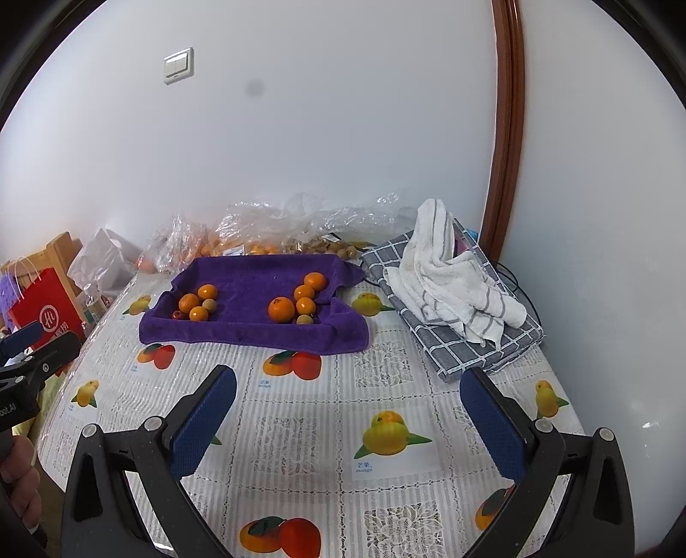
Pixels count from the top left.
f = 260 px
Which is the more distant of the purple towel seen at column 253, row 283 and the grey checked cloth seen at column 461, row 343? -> The purple towel is deeper.
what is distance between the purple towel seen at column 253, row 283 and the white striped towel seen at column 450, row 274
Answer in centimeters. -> About 36.5 cm, straight-line.
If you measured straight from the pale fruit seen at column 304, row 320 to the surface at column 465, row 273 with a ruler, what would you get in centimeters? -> About 25.5 cm.
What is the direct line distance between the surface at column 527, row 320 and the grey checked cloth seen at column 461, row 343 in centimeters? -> Just about 15.2 cm.
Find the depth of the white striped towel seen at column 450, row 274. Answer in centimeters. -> Close to 37.4 cm.
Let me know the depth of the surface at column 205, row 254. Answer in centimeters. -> Maybe 55.7 cm.
